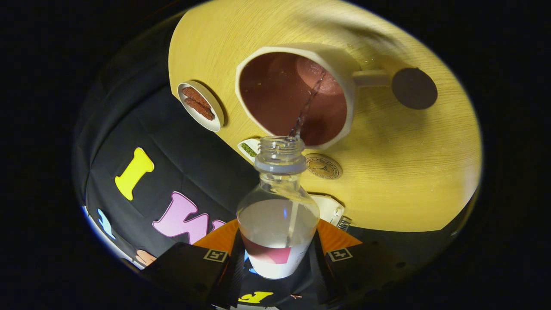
1. State how much farther from the camera the surface at 385,148 is than the surface at 312,230. Answer in a sentence.
In this image, the surface at 385,148 is behind the surface at 312,230 by roughly 10.4 cm.
2. State how much farther from the camera the surface at 321,156 is than the white cup at 338,64. Answer in a sentence.
In this image, the surface at 321,156 is behind the white cup at 338,64 by roughly 24.0 cm.
3. State how much farther from the camera the surface at 326,218 is than the surface at 197,96. Answer in a sentence.
In this image, the surface at 326,218 is behind the surface at 197,96 by roughly 5.8 cm.
4. State how much farther from the camera the surface at 180,121 is than the surface at 164,192. Answer in a sentence.
In this image, the surface at 180,121 is behind the surface at 164,192 by roughly 8.6 cm.
